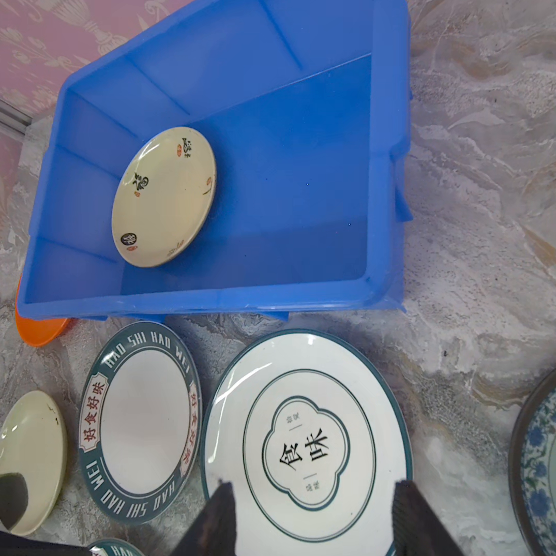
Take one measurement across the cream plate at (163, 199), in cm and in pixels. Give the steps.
Physical span ≈ 15.2 cm
Edge pixels: (134, 265), (194, 129)
Span in the image = √((194 − 134)² + (265 − 129)²) = 149 px
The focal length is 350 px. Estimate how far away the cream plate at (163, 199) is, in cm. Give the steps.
Depth = focal length × physical span ÷ span in the image = 350 × 15.2 ÷ 149 = 35.7 cm
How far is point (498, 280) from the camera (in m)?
0.236
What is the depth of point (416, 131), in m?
0.284
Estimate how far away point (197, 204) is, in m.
0.368
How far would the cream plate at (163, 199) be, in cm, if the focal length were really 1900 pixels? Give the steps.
Depth = focal length × physical span ÷ span in the image = 1900 × 15.2 ÷ 149 = 193.8 cm
